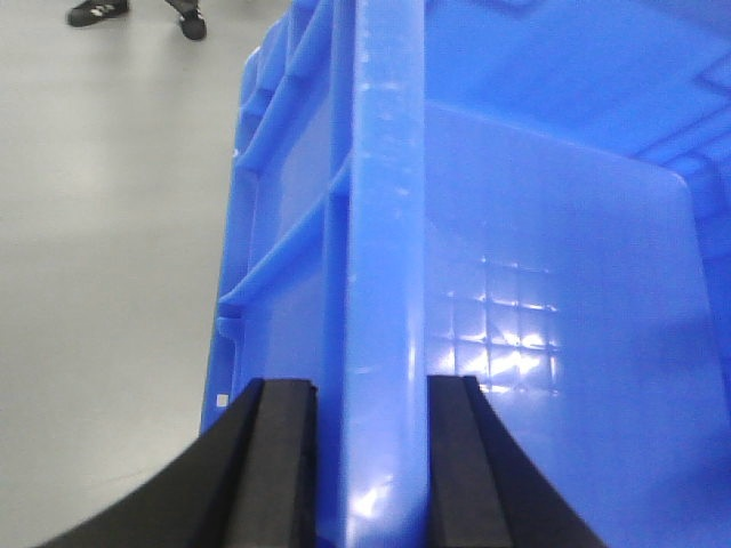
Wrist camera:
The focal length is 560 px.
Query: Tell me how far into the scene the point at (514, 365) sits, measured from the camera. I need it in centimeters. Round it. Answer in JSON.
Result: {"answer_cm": 31}
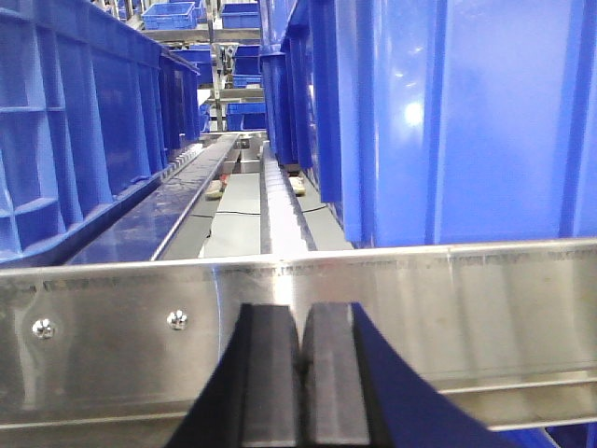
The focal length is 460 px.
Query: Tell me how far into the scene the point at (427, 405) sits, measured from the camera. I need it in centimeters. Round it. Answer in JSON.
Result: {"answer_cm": 7}
